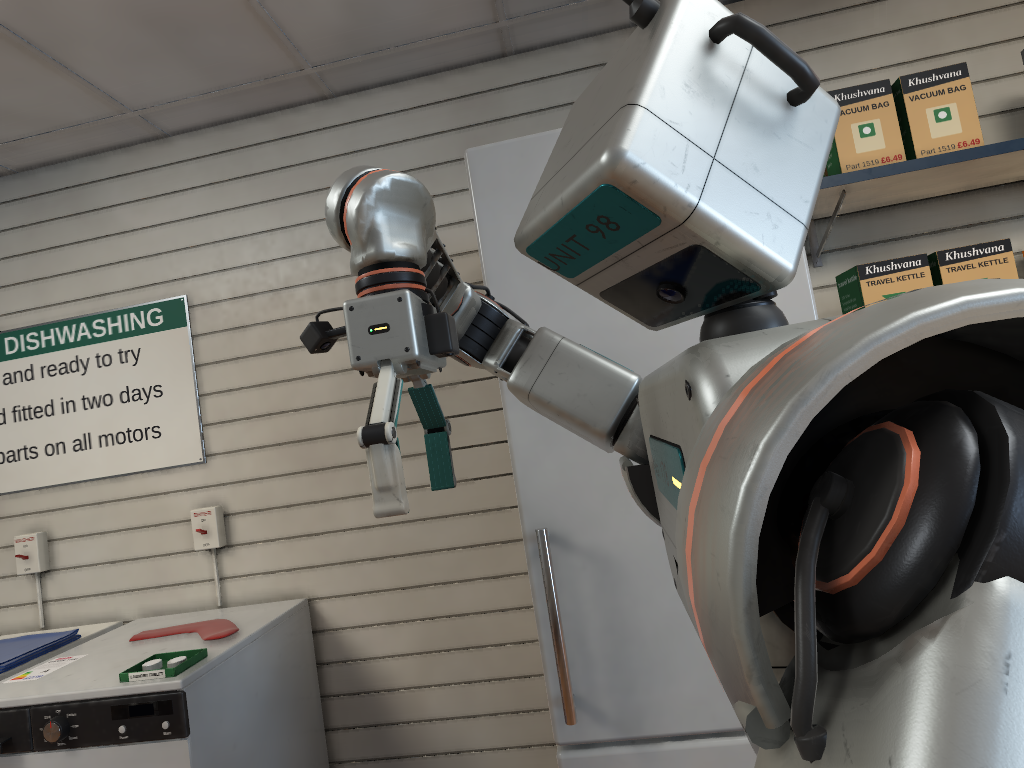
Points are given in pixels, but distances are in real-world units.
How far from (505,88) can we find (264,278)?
988mm

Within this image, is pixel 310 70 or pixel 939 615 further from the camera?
pixel 310 70

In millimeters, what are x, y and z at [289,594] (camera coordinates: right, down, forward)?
(-707, 668, 1842)

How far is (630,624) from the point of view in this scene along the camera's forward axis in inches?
41.93

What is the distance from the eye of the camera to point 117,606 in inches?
75.61

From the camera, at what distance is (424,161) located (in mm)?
1852

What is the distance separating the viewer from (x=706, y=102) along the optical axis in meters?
0.392

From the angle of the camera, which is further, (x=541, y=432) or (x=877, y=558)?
(x=541, y=432)

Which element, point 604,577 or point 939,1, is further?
point 939,1

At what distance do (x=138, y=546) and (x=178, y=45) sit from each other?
1534 millimetres

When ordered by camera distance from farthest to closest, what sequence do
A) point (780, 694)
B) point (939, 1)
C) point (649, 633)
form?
1. point (939, 1)
2. point (649, 633)
3. point (780, 694)

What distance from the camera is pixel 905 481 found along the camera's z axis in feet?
0.583

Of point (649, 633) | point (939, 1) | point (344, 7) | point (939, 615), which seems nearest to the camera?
point (939, 615)

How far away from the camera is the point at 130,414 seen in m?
1.939

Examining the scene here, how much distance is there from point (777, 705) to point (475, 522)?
1.631 m

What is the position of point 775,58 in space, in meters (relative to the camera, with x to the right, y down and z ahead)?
(0.178, -0.220, 0.392)

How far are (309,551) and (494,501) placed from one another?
618 mm

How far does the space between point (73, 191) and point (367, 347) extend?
218.5cm

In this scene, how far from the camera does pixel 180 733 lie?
1254mm

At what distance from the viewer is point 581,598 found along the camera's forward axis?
1.079m

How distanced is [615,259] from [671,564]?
1.159 feet

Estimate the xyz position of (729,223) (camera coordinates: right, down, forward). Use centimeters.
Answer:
(14.5, -10.7, 38.6)

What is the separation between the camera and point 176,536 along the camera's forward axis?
190.4 centimetres
